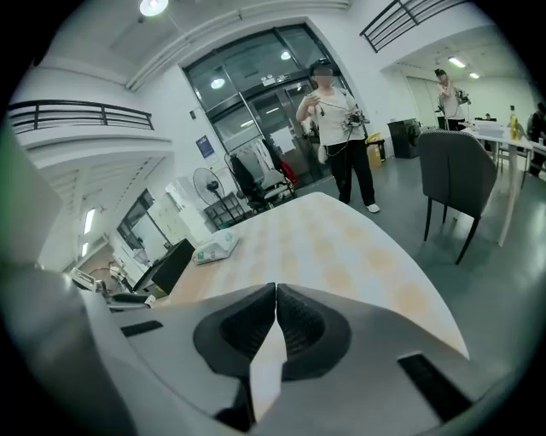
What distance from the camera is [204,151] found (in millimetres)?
2496

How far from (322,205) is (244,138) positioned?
10.372 ft

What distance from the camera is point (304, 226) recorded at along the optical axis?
33.6 centimetres

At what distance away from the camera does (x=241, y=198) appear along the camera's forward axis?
2928mm

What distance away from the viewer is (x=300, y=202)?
481 mm

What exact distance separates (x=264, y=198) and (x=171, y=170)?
2.567 metres

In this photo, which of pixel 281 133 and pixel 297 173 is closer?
pixel 281 133

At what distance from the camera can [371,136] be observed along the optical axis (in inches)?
88.54

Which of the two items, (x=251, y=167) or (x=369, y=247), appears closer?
(x=369, y=247)

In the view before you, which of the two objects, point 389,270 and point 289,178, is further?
point 289,178

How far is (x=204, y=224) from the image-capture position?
275.1cm

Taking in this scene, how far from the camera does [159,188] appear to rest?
273.8cm

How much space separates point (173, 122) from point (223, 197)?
230.6cm

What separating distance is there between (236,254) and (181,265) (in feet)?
0.915

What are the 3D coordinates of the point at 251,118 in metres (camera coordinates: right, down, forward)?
(-0.592, -2.412, 2.525)

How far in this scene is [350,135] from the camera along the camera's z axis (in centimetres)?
107.0

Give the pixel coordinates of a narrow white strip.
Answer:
(269,367)

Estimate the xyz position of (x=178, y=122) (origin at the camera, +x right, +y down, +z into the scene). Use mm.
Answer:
(-2273, -2320, 2127)
